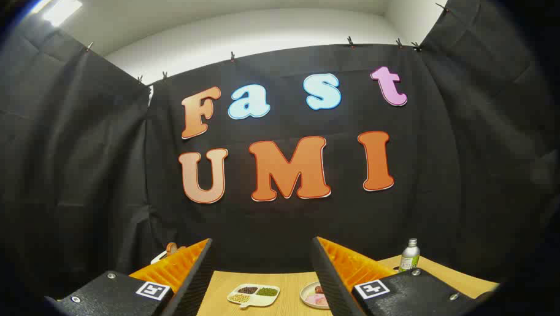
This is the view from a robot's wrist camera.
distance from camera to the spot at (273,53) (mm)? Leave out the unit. 1124
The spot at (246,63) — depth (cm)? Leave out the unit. 113.3
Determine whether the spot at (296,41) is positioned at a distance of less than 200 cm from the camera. Yes
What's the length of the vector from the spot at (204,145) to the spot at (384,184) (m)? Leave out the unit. 0.960
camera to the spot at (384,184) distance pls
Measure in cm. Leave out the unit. 86.6
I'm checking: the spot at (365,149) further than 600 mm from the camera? Yes
